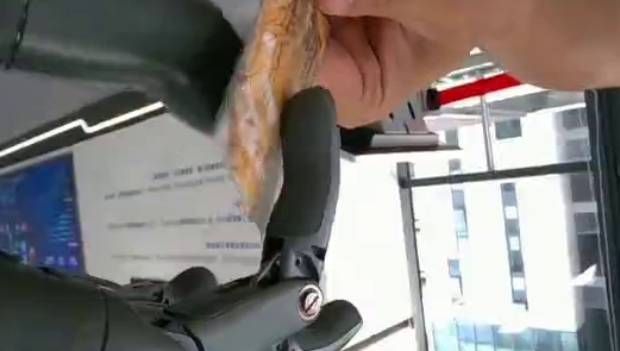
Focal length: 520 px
Query: what is distance of the spot at 384,212 to the camera
Result: 403 centimeters
Query: How far is the spot at 388,126 away from the spot at 154,127?
Result: 353 centimeters
Query: Estimate depth: the spot at 154,127.
Result: 442 centimeters
Query: Need the closer of the spot at 388,126 and the spot at 467,325 to the camera.
Result: the spot at 388,126
